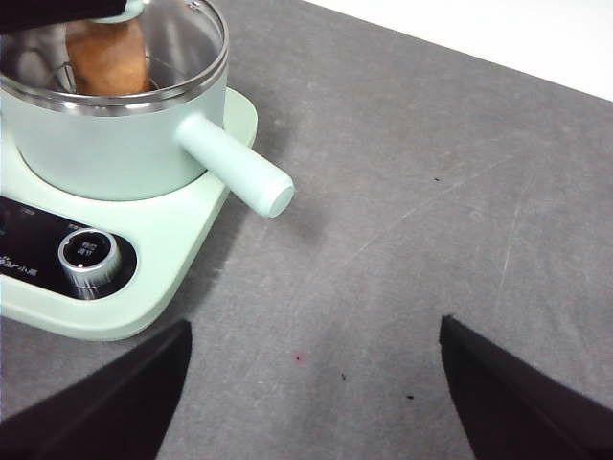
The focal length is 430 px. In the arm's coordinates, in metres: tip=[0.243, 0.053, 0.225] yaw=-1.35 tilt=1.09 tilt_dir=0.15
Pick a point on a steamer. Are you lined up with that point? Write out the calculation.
Steamer: pixel (95, 135)
Spot straight below the gripper: below the image
Offset right in the image: about -0.126 m
Offset up in the image: about 0.157 m
Image right, in the arm's axes = (cos(yaw), sin(yaw)) = (cos(-1.35), sin(-1.35)) = (0.219, -0.976)
Image up, in the arm's axes = (-sin(yaw), cos(yaw)) = (0.976, 0.219)
Move = offset right * image right + offset up * image up = -0.126 * (0.219, -0.976) + 0.157 * (0.976, 0.219) = (0.126, 0.157) m
Target = tip + move = (0.243, 0.053) + (0.126, 0.157) = (0.369, 0.210) m
Distance to move = sqrt(0.126^2 + 0.157^2) = 0.201 m
Lined up (within 0.02 m)? 0.201 >= 0.02, so no
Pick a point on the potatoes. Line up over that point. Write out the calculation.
Potatoes: pixel (105, 52)
Spot straight below the gripper: below the image
Offset right in the image: about -0.131 m
Offset up in the image: about 0.212 m
Image right, in the arm's axes = (cos(yaw), sin(yaw)) = (cos(-1.35), sin(-1.35)) = (0.219, -0.976)
Image up, in the arm's axes = (-sin(yaw), cos(yaw)) = (0.976, 0.219)
Move = offset right * image right + offset up * image up = -0.131 * (0.219, -0.976) + 0.212 * (0.976, 0.219) = (0.178, 0.174) m
Target = tip + move = (0.243, 0.053) + (0.178, 0.174) = (0.421, 0.227) m
Distance to move = sqrt(0.178^2 + 0.174^2) = 0.249 m
Already lined up (within 0.02 m)? 0.249 >= 0.02, so no
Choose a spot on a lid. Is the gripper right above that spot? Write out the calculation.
Lid: pixel (188, 28)
Spot straight below the gripper: below the image
Offset right in the image: about -0.088 m
Offset up in the image: about 0.260 m
Image right, in the arm's axes = (cos(yaw), sin(yaw)) = (cos(-1.35), sin(-1.35)) = (0.219, -0.976)
Image up, in the arm's axes = (-sin(yaw), cos(yaw)) = (0.976, 0.219)
Move = offset right * image right + offset up * image up = -0.088 * (0.219, -0.976) + 0.260 * (0.976, 0.219) = (0.234, 0.143) m
Target = tip + move = (0.243, 0.053) + (0.234, 0.143) = (0.477, 0.196) m
Distance to move = sqrt(0.234^2 + 0.143^2) = 0.274 m
Lined up (within 0.02 m)? 0.274 >= 0.02, so no
